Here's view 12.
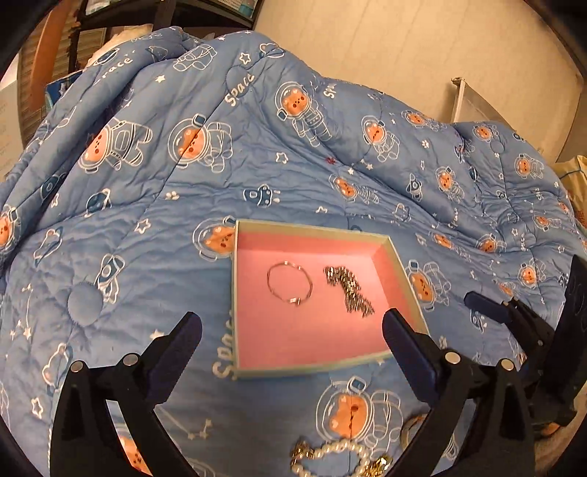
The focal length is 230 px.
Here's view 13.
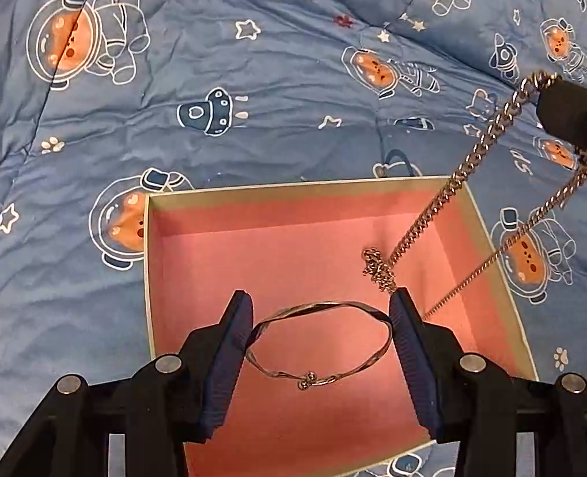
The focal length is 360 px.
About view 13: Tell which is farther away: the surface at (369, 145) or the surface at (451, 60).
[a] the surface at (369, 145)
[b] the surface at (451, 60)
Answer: b
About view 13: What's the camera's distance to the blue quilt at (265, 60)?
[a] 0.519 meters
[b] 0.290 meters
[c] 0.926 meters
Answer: b
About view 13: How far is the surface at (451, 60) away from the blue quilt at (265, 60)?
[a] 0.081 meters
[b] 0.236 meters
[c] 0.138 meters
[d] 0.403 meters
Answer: b
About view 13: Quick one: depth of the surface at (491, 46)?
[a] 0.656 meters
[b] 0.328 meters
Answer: b
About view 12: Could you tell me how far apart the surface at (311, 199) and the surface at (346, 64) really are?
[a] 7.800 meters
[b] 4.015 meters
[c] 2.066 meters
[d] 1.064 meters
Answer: d
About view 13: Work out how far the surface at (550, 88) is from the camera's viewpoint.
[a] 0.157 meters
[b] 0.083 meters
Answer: b
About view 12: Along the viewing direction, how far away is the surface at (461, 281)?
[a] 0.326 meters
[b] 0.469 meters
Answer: a
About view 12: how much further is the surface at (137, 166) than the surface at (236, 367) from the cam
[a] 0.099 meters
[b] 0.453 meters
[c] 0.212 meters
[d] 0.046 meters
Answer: a
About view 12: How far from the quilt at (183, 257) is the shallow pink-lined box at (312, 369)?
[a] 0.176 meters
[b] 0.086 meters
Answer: a
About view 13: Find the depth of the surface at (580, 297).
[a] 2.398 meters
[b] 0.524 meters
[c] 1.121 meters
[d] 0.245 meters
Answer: d
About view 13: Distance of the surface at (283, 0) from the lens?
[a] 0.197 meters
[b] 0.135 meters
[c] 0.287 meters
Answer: c
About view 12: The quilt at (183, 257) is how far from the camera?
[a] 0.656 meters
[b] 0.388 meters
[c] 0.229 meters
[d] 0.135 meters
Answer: c
